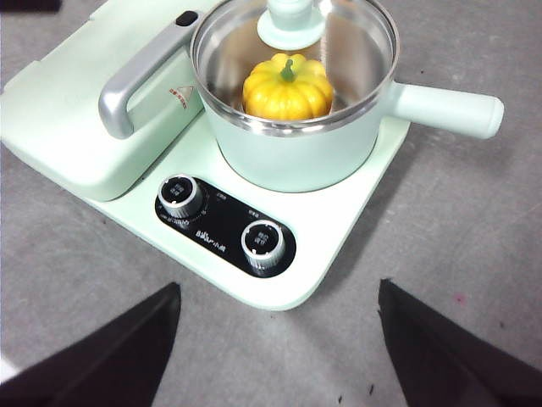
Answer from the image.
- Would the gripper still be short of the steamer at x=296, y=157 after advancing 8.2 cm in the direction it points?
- Yes
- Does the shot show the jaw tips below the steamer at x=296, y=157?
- Yes.
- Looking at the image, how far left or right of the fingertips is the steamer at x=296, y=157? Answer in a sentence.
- The off-center distance of the steamer at x=296, y=157 from the gripper centerline is 0.5 in to the right.
